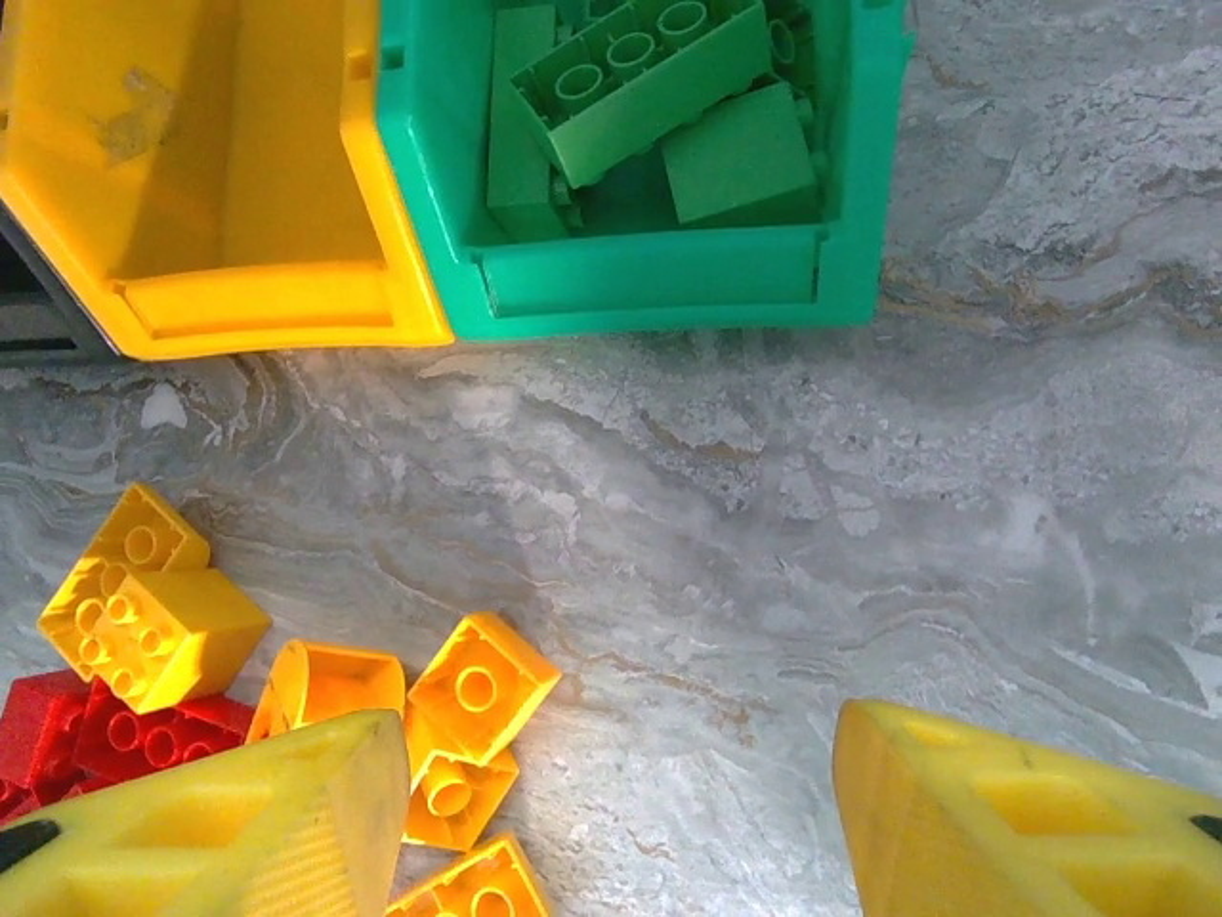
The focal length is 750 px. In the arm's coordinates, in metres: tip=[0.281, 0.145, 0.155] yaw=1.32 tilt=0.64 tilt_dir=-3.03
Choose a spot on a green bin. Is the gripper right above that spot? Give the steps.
Green bin: at (652, 297)
Where the gripper would land: (737, 639)
Error right in the picture ≈ -0.015 m
Error up in the picture ≈ 0.095 m
Picture right, in the arm's axes = (cos(yaw), sin(yaw)) = (cos(1.32), sin(1.32)) = (0.248, 0.969)
Picture up, in the arm's axes = (-sin(yaw), cos(yaw)) = (-0.969, 0.248)
Move = error right × picture right + error up × picture up = -0.015 × (0.248, 0.969) + 0.095 × (-0.969, 0.248) = (-0.096, 0.009) m
Goal = tip + move = (0.281, 0.145) + (-0.096, 0.009) = (0.185, 0.154) m
Distance to move = √((-0.096)² + 0.009²) = 0.096 m
Lined up (within 0.02 m)? 0.096 ≥ 0.02, so no
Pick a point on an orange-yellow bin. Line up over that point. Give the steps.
Orange-yellow bin: at (268, 308)
Where the gripper would land: (737, 639)
Error right in the picture ≈ -0.135 m
Error up in the picture ≈ 0.105 m
Picture right, in the arm's axes = (cos(yaw), sin(yaw)) = (cos(1.32), sin(1.32)) = (0.248, 0.969)
Picture up, in the arm's axes = (-sin(yaw), cos(yaw)) = (-0.969, 0.248)
Move = error right × picture right + error up × picture up = -0.135 × (0.248, 0.969) + 0.105 × (-0.969, 0.248) = (-0.135, -0.105) m
Goal = tip + move = (0.281, 0.145) + (-0.135, -0.105) = (0.146, 0.040) m
Distance to move = √((-0.135)² + (-0.105)²) = 0.171 m
Lined up already (within 0.02 m)? 0.171 ≥ 0.02, so no
